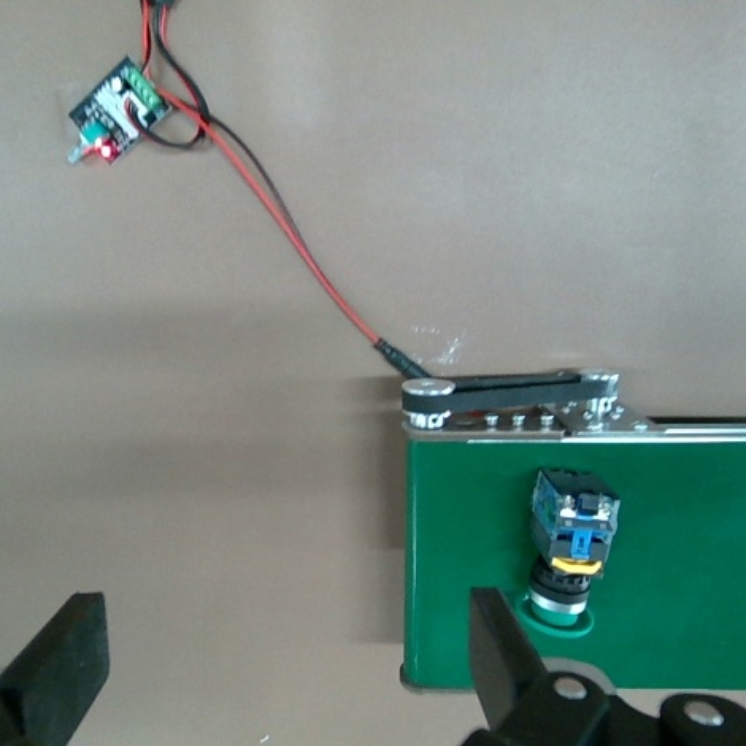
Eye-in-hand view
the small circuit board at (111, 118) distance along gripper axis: 0.201 m
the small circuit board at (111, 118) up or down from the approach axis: up
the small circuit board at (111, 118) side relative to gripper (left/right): left
